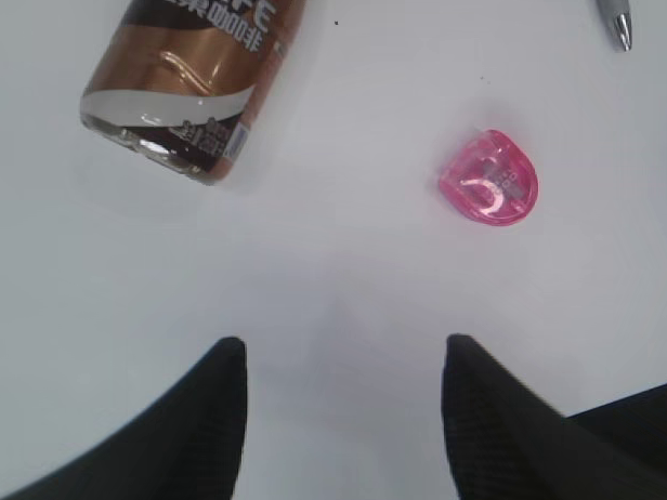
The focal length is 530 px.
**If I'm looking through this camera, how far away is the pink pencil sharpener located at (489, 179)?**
The photo places the pink pencil sharpener located at (489, 179) at a depth of 9.4 in.

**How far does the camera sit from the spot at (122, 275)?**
In this image, the depth of the spot at (122, 275) is roughly 9.6 in.

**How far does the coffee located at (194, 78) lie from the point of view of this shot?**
Looking through the camera, the coffee located at (194, 78) is about 7.0 in away.

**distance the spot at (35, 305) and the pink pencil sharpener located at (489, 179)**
The distance separating the spot at (35, 305) and the pink pencil sharpener located at (489, 179) is roughly 8.3 in.

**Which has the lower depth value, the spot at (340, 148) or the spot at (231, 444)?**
Looking at the spot at (340, 148) and the spot at (231, 444), what sits nearer the lens is the spot at (231, 444).

